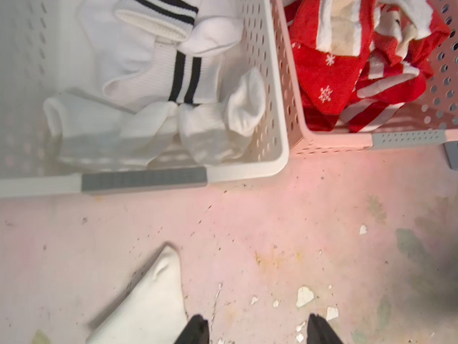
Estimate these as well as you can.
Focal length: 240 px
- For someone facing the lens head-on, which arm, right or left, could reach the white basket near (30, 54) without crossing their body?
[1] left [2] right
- 2
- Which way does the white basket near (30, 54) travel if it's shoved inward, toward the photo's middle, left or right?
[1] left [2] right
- 2
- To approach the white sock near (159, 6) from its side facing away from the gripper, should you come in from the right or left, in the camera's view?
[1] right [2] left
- 2
